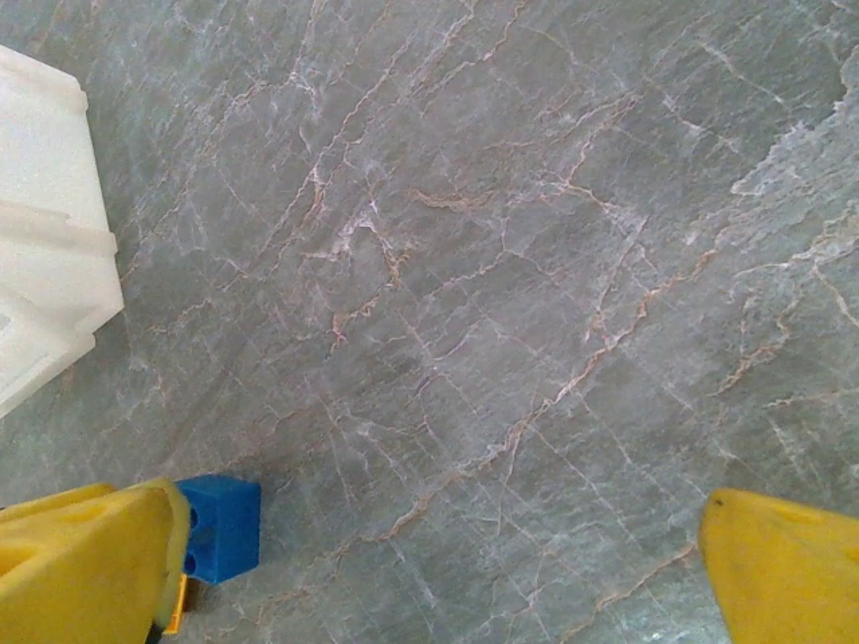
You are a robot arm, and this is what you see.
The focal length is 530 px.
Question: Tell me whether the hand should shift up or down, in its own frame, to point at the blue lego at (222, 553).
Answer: down

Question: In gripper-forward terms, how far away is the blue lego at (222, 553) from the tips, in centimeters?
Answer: 6.2

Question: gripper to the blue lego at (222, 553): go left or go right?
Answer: left

